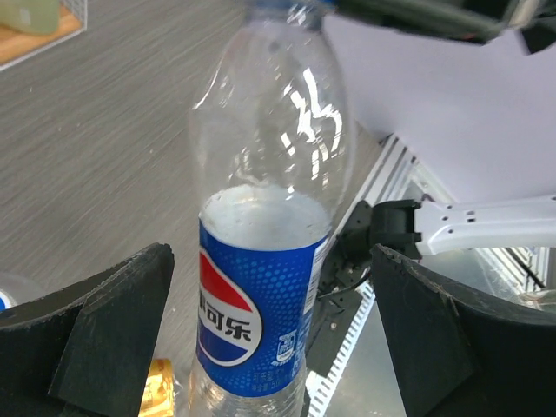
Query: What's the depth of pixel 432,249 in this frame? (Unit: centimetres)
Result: 43.8 cm.
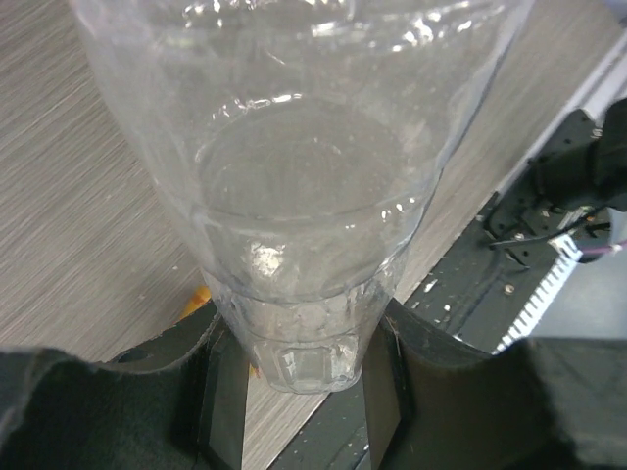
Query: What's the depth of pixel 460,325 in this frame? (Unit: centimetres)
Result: 38.1 cm.
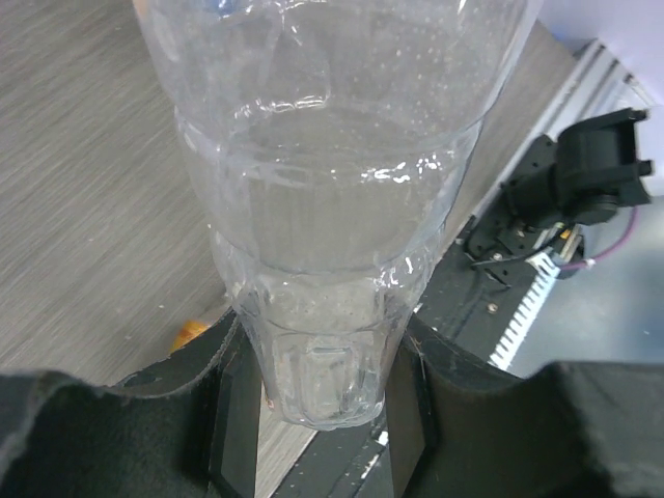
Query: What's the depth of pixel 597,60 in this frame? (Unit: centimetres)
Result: 57.6 cm.
